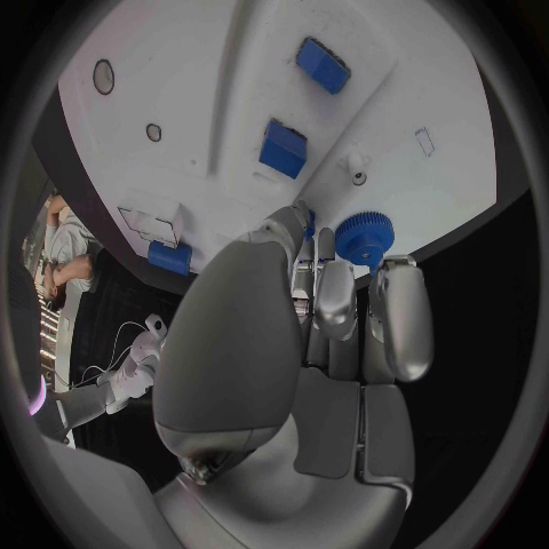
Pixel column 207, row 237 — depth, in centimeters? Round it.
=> 17 cm
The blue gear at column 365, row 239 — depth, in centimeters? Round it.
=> 12 cm
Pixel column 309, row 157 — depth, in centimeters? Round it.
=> 8 cm
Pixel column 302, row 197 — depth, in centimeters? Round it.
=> 11 cm
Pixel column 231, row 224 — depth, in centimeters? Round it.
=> 15 cm
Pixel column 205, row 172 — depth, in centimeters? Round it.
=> 9 cm
